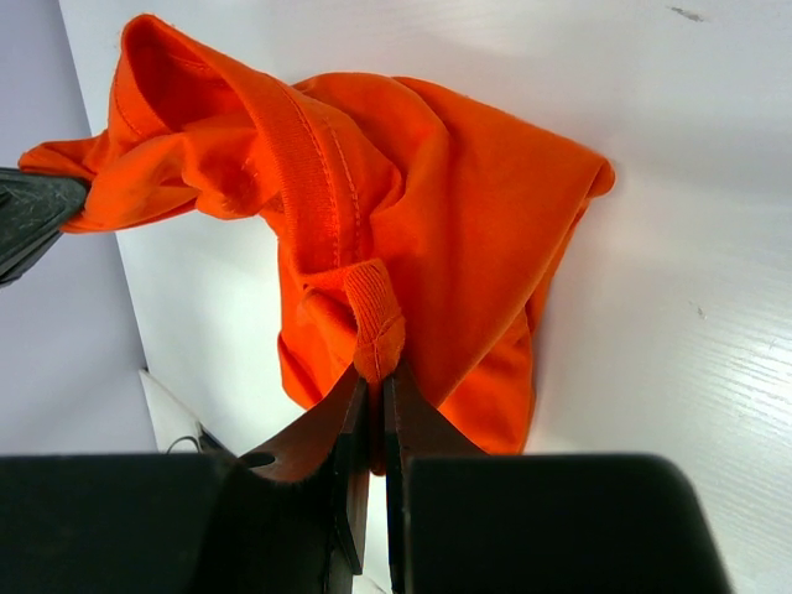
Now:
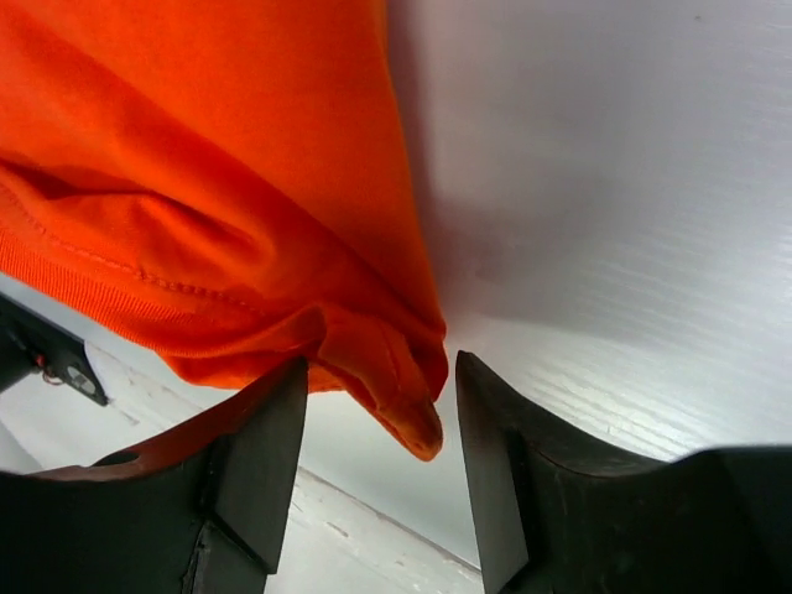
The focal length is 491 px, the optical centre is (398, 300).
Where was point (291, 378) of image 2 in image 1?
on the gripper
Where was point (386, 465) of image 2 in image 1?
out of view
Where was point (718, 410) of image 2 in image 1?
out of view
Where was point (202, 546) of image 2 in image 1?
on the gripper
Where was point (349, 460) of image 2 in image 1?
out of view
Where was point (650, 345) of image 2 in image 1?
out of view
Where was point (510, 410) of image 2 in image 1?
on the gripper
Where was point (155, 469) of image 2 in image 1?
on the gripper
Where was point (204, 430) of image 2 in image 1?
on the gripper
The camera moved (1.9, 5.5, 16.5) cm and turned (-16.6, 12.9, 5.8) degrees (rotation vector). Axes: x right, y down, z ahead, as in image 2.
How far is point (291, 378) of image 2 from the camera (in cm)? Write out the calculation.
In image 1: it moves with the camera, so can't triangulate
Estimated depth ≈ 12.4 cm
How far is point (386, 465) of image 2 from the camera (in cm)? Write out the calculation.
In image 1: out of view, so can't triangulate
Estimated depth ≈ 25.0 cm
